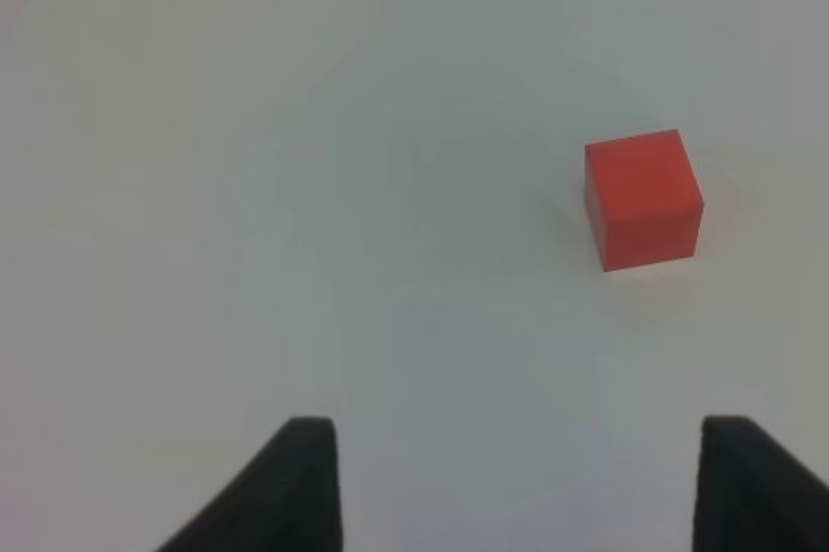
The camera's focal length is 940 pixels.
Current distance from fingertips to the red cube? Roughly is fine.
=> 25 cm
